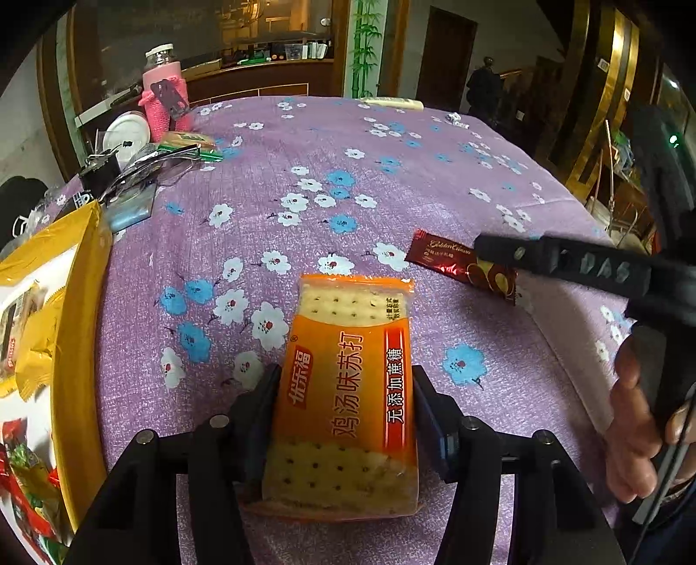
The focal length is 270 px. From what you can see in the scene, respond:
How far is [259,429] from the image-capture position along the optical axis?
81 mm

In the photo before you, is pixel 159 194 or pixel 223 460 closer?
pixel 223 460

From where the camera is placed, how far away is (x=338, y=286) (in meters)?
0.140

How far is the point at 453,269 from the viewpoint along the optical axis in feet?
0.563

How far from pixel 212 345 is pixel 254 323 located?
0.026 metres

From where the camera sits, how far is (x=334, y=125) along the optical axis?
339 millimetres

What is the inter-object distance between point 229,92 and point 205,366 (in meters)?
1.125

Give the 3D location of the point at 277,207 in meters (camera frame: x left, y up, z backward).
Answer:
(0.053, 0.074, -0.201)

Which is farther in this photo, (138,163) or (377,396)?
(138,163)

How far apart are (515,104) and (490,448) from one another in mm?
3623

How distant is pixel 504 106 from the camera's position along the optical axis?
2096 mm

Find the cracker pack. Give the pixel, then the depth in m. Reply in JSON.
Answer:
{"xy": [348, 391], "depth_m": 0.102}

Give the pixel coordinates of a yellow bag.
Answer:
(74,304)

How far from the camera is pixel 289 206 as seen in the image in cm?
20.5

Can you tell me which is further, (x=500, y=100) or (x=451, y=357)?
(x=500, y=100)

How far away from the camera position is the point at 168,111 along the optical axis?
249mm

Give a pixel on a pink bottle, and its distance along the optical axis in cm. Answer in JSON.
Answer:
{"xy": [156, 118], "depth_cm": 26.9}

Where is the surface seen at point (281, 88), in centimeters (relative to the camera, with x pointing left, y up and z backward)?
(25.0, 85.4, -80.7)

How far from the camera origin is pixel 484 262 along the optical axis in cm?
16.6

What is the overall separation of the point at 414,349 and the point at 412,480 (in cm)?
7.3
